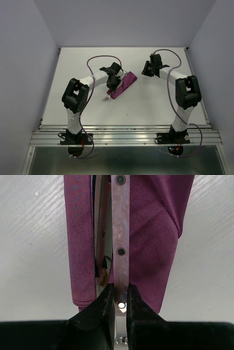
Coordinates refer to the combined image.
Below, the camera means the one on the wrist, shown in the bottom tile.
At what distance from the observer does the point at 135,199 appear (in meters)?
0.117

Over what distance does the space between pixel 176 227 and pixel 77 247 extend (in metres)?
0.074

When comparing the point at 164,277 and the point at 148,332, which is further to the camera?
the point at 164,277

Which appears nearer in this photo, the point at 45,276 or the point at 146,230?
the point at 146,230

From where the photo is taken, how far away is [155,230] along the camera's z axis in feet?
0.418

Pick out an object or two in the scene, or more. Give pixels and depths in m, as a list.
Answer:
- fork [120, 223]: 0.111 m
- knife [101, 218]: 0.126 m

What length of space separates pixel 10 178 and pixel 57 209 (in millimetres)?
35

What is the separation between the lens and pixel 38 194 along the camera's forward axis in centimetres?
13.5

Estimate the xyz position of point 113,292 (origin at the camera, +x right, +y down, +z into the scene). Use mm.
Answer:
(-2, 20, 122)

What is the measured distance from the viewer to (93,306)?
95 mm

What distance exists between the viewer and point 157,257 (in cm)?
13.8

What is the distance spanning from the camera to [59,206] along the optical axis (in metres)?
0.140

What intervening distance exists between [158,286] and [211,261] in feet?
0.202

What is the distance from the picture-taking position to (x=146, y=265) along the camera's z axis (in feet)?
0.464

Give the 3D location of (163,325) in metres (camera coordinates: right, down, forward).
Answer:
(0.009, 0.012, 0.033)

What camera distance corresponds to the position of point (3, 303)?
187 millimetres

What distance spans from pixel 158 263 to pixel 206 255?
0.056 metres

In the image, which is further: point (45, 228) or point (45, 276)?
point (45, 276)
